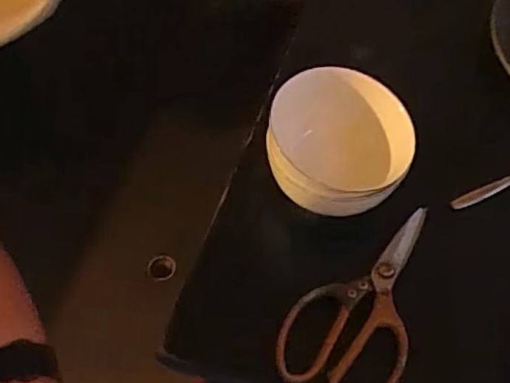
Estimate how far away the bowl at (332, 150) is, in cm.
50.9
